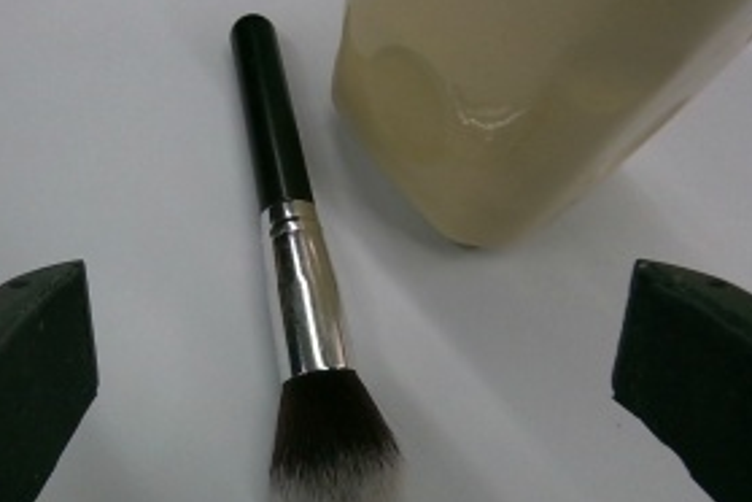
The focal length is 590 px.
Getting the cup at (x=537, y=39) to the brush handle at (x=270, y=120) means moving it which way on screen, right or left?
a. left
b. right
a
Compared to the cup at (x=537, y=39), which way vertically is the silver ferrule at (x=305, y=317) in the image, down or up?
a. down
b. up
a
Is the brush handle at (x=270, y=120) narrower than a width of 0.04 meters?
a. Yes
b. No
a
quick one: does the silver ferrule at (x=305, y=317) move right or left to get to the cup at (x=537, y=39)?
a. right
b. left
a
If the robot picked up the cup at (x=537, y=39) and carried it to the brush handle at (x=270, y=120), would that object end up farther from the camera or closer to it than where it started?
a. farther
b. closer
a
